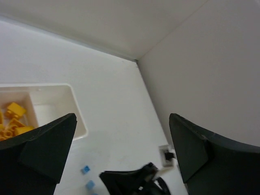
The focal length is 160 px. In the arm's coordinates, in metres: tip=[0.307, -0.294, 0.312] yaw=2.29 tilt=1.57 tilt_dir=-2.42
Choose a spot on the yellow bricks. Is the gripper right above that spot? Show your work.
Yellow bricks: pixel (14, 116)
Spot straight below the gripper: (33, 178)
Gap right in the image ≈ -0.083 m
Gap up in the image ≈ 0.104 m
Image right, in the arm's axes = (cos(yaw), sin(yaw)) = (cos(2.29), sin(2.29)) = (-0.659, 0.752)
Image up, in the arm's axes = (-sin(yaw), cos(yaw)) = (-0.752, -0.659)
Move = gap right * image right + gap up * image up = -0.083 * (-0.659, 0.752) + 0.104 * (-0.752, -0.659) = (-0.024, -0.131) m
New position = tip + move = (0.307, -0.294) + (-0.024, -0.131) = (0.283, -0.425) m
Length of the move = sqrt((-0.024)^2 + (-0.131)^2) = 0.133 m
Lined up (within 0.02 m)? 0.133 >= 0.02, so no
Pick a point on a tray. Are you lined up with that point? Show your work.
Tray: pixel (75, 105)
Spot straight below the gripper: (33, 178)
Gap right in the image ≈ 0.020 m
Gap up in the image ≈ 0.150 m
Image right, in the arm's axes = (cos(yaw), sin(yaw)) = (cos(2.29), sin(2.29)) = (-0.659, 0.752)
Image up, in the arm's axes = (-sin(yaw), cos(yaw)) = (-0.752, -0.659)
Move = gap right * image right + gap up * image up = 0.020 * (-0.659, 0.752) + 0.150 * (-0.752, -0.659) = (-0.126, -0.084) m
New position = tip + move = (0.307, -0.294) + (-0.126, -0.084) = (0.181, -0.378) m
Length of the move = sqrt((-0.126)^2 + (-0.084)^2) = 0.151 m
Lined up (within 0.02 m)? 0.151 >= 0.02, so no
